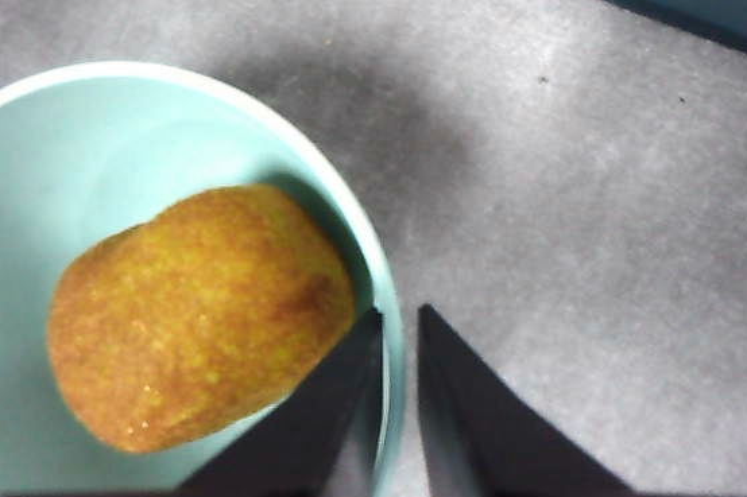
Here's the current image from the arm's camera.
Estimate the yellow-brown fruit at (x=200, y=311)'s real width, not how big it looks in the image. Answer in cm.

4.7 centimeters wide.

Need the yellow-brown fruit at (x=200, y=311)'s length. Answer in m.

0.067 meters.

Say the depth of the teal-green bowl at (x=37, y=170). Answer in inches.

Somewhere near 5.5 inches.

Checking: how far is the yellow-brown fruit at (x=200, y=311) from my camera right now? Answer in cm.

About 12.3 centimeters.

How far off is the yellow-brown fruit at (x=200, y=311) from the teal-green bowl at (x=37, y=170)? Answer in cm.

I'd say 5.4 centimeters.

